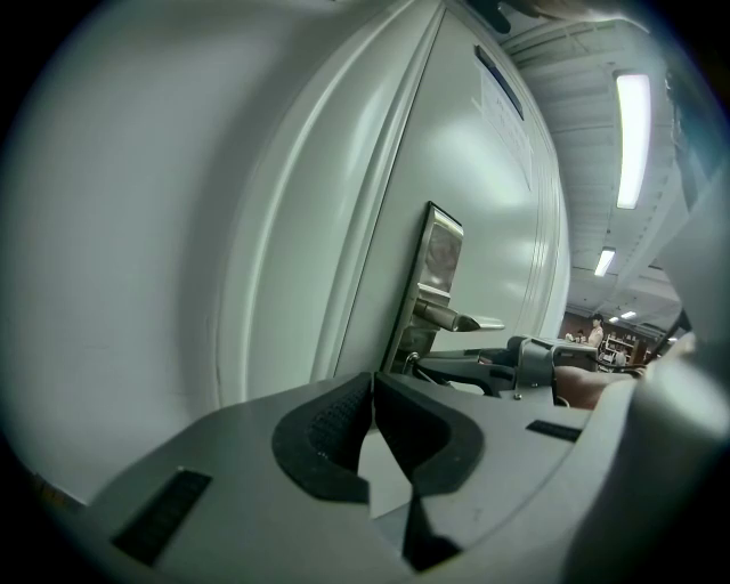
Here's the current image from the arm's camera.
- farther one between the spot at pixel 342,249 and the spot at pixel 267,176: the spot at pixel 342,249
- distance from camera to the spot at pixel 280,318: 12.4 centimetres
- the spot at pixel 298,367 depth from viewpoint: 14.4 centimetres
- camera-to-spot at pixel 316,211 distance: 12.0 centimetres
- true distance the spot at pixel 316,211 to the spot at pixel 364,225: 5.0 centimetres
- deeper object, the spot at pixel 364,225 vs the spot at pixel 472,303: the spot at pixel 472,303
